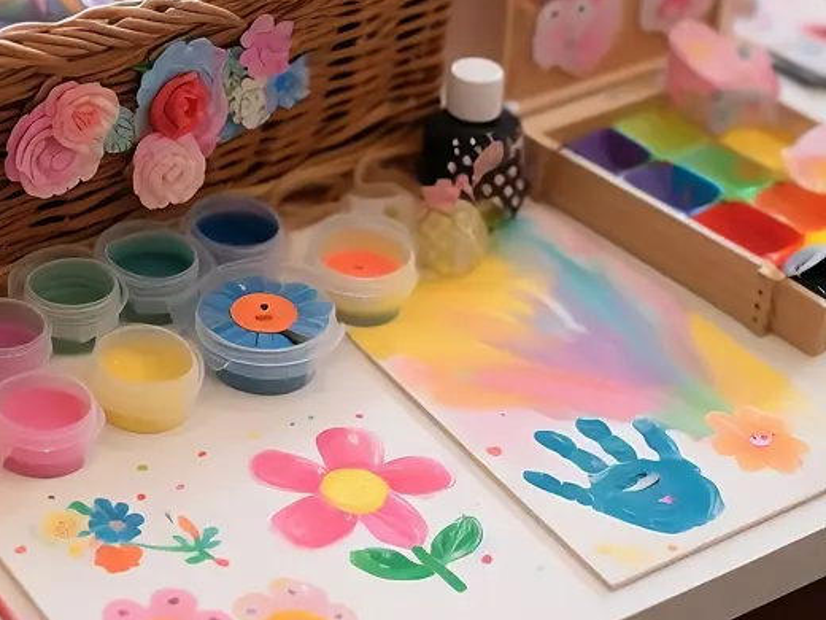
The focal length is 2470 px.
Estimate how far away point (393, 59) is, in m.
1.295
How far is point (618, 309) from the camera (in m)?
1.268
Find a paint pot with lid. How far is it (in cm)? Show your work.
Position in the image: (266, 326)
Edge pixels: (196, 313), (339, 341)
Size in pixels = sqrt((339 - 196)^2 + (341 - 313)^2) = 146 px
True size ≈ 7.1 cm
Depth = focal length * true size / size in pixels = 2470 * 7.1 / 146 = 120.1 cm
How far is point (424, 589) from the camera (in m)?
1.094
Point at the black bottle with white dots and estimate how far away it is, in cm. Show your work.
Position in the image: (475, 134)
Edge pixels: (459, 59), (505, 217)
Size in pixels = sqrt((505 - 459)^2 + (217 - 59)^2) = 165 px
True size ≈ 8.6 cm
Depth = focal length * true size / size in pixels = 2470 * 8.6 / 165 = 128.7 cm
